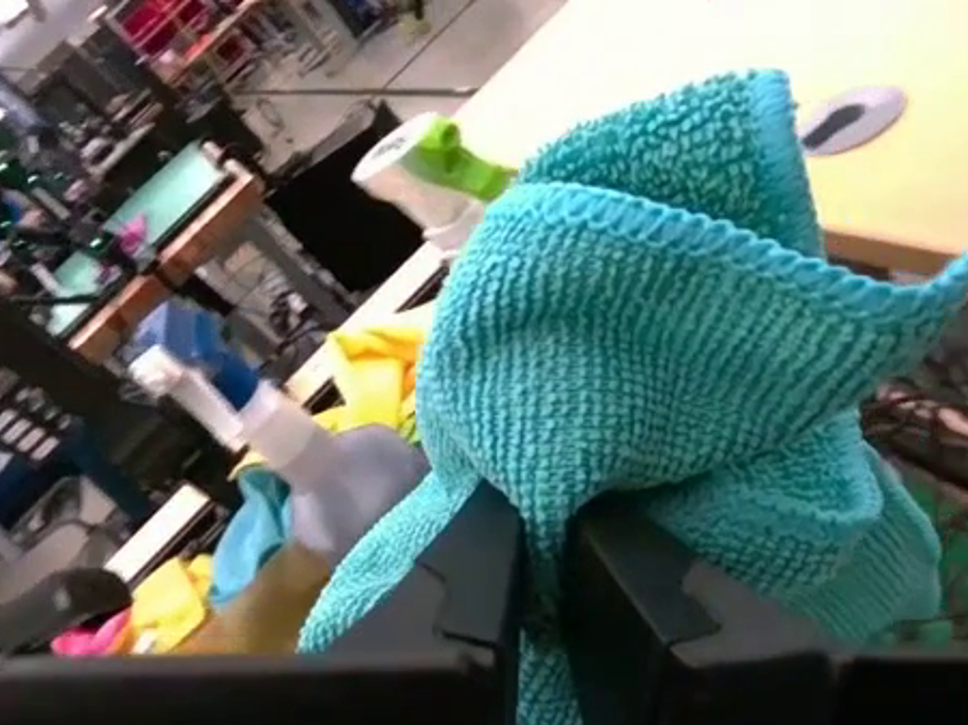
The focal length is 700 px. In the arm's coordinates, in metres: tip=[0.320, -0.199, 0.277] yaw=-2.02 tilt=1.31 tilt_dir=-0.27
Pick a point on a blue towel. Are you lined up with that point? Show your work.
Blue towel: pixel (661, 353)
Spot straight below the gripper: (531, 510)
Gap right in the picture ~ 0.029 m
Gap up in the picture ~ 0.000 m
Picture right, in the arm's axes = (cos(yaw), sin(yaw)) = (cos(-2.02), sin(-2.02)) = (-0.434, -0.901)
Picture up, in the arm's axes = (-sin(yaw), cos(yaw)) = (0.901, -0.434)
Move = gap right * picture right + gap up * picture up = 0.029 * (-0.434, -0.901) + 0.000 * (0.901, -0.434) = (-0.013, -0.026) m
Target = tip + move = (0.320, -0.199) + (-0.013, -0.026) = (0.307, -0.225) m
Length of the move = sqrt((-0.013)**2 + (-0.026)**2) = 0.029 m
Lined up (within 0.02 m)? 0.029 >= 0.02, so no
